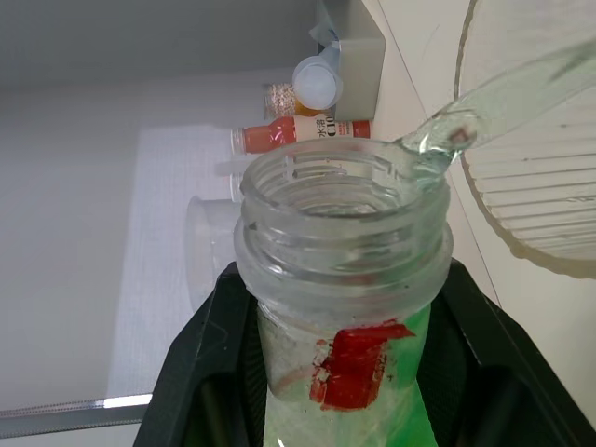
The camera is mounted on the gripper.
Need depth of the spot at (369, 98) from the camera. about 46.3 centimetres
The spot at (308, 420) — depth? about 7.3 centimetres
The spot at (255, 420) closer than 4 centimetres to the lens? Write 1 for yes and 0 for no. 0
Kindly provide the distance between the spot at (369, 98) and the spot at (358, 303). about 44.6 centimetres
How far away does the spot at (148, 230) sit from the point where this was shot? about 73.0 centimetres
